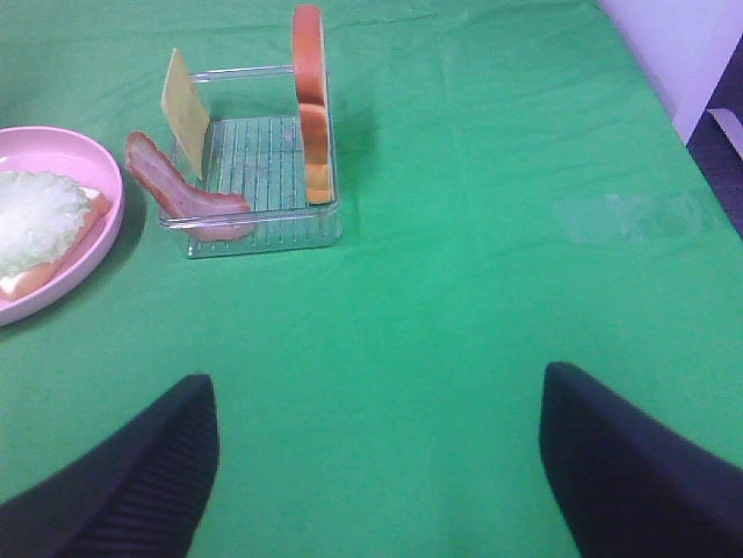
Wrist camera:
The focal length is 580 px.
Q1. How far should I advance the hand so its fingertips are level with the bacon strip at pixel (148,165)? Answer in centimetres. A rough figure will do. Spell it out.
A1. Thirty-one centimetres

Q2. How far should you strafe to line up with the bacon strip at pixel (148,165)? Answer in centimetres. A rough figure will do. Spell it out.
A2. Left: fifteen centimetres

